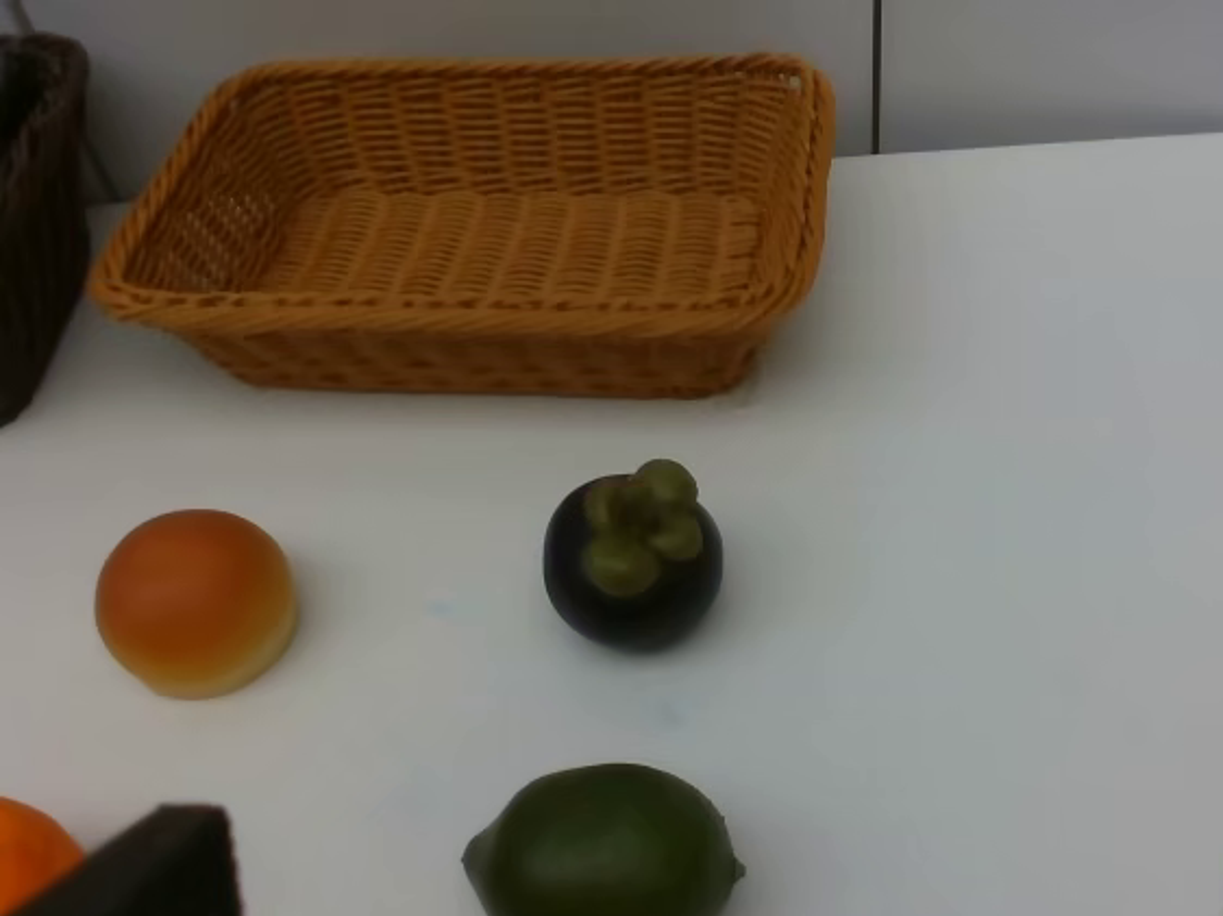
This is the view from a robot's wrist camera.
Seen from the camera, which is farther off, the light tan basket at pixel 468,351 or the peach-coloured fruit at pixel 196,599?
the light tan basket
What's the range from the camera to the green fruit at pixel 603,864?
approx. 36.2 centimetres
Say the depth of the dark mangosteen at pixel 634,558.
approx. 43.5 centimetres
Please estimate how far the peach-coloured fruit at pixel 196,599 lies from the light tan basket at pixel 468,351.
approx. 14.9 centimetres
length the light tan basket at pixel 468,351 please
approx. 29.6 centimetres
